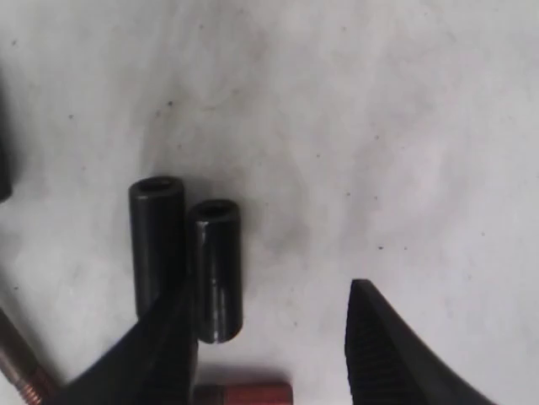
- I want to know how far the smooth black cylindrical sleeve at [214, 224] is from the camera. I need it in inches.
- Approximately 4.7 in
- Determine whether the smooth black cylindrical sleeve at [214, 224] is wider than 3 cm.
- Nope
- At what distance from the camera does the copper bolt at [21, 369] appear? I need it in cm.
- Approximately 12.9 cm
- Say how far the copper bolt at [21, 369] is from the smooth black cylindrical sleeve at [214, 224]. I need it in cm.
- Approximately 7.6 cm
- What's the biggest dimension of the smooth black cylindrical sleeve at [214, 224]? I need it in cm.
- Approximately 4.4 cm
